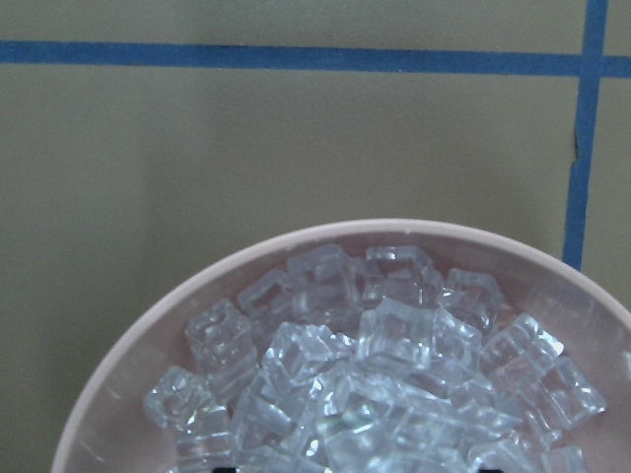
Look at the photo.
Taking depth into account, pixel [371, 431] and pixel [33, 135] are 0.20 m apart.
Seen from the camera, pixel [29, 199] lies at a depth of 0.22 m.
The distance from the camera to pixel [371, 431] is 0.17 m.
The real-world distance between pixel [12, 305] and pixel [447, 66] is approximately 0.24 m.
distance from pixel [27, 197] to pixel [540, 379] is roughly 0.24 m
The photo places pixel [33, 135] at a depth of 0.21 m.
Pixel [27, 197] lies at roughly 0.22 m from the camera.
